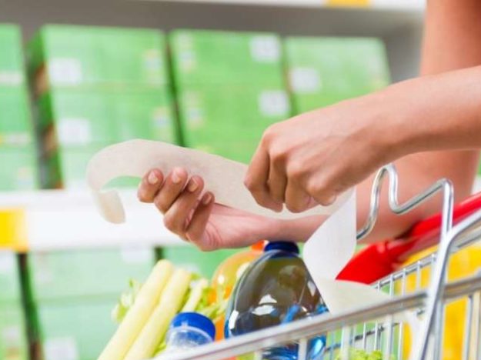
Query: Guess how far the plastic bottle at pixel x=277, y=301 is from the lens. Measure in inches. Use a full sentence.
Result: The plastic bottle at pixel x=277, y=301 lies at roughly 61.1 in from the camera.
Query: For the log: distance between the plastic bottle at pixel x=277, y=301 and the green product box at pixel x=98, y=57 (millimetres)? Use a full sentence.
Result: The Euclidean distance from the plastic bottle at pixel x=277, y=301 to the green product box at pixel x=98, y=57 measures 987 mm.
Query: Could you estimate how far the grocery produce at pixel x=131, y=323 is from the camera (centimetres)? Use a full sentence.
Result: The camera is separated from the grocery produce at pixel x=131, y=323 by 163.5 cm.
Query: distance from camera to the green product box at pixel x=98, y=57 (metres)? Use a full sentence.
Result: In camera coordinates, the green product box at pixel x=98, y=57 has a depth of 2.403 m.
